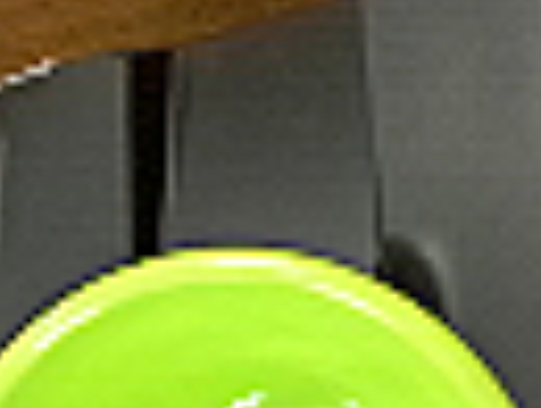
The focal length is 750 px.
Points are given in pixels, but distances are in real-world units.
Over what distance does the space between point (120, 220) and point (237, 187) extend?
8.5 cm

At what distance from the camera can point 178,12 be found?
2.581ft

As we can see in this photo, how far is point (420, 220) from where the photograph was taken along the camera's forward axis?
441 millimetres

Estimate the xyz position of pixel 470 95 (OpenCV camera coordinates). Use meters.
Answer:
(0.118, -0.065, 0.440)

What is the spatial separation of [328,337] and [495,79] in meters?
0.320

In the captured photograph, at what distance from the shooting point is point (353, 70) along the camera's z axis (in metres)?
0.536

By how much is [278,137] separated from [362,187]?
8.7 centimetres

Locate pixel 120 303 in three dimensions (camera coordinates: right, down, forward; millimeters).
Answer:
(-28, 20, 153)

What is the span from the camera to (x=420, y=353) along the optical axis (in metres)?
0.142

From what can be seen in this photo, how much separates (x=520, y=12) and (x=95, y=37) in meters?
0.530

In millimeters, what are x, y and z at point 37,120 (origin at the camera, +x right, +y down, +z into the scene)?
(-175, -63, 641)

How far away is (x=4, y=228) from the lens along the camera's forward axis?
63.8 centimetres

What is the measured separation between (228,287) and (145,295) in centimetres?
1.6

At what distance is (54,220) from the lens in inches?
24.08

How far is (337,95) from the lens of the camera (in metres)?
0.540

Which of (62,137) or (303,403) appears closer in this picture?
(303,403)

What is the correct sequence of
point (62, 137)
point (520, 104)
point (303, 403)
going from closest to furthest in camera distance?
1. point (303, 403)
2. point (520, 104)
3. point (62, 137)

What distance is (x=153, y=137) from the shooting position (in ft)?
1.996

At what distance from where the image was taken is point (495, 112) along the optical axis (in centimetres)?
43.0

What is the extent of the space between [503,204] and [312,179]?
0.156 metres

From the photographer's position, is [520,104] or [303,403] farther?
[520,104]

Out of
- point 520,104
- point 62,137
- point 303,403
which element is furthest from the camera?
point 62,137
